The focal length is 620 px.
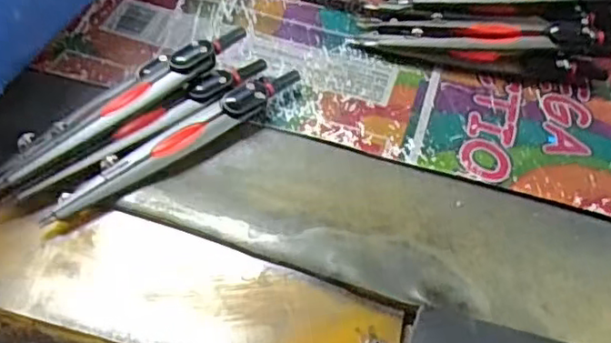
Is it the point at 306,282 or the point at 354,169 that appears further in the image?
the point at 354,169

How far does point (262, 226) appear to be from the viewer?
0.25 metres

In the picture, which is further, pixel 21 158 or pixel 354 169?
pixel 354 169

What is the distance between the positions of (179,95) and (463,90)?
0.14m

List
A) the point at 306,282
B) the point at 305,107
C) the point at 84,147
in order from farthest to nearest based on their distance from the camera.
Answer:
the point at 305,107, the point at 84,147, the point at 306,282

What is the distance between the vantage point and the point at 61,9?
11.93 inches

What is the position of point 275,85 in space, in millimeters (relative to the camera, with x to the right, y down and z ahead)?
(-14, -40, 291)

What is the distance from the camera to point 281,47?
0.32 m

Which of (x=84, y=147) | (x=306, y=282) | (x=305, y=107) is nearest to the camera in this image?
(x=306, y=282)

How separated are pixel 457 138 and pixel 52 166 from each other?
0.18 metres

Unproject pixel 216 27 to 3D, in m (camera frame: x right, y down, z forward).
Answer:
(-0.047, -0.077, 0.331)

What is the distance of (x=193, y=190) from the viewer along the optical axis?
258 millimetres

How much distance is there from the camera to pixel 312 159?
27.5 centimetres

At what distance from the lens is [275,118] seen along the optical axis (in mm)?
290

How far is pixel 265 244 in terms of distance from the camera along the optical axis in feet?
0.79

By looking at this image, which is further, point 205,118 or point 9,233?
point 205,118

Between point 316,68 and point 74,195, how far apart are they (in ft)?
0.44

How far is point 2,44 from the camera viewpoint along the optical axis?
26.5 centimetres

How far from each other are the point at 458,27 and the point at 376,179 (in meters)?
0.10

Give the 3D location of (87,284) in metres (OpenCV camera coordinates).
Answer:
(-0.081, 0.042, 0.229)

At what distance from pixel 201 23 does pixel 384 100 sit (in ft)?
0.35

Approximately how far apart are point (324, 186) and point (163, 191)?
0.222 ft

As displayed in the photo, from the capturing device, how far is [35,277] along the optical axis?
0.753 feet
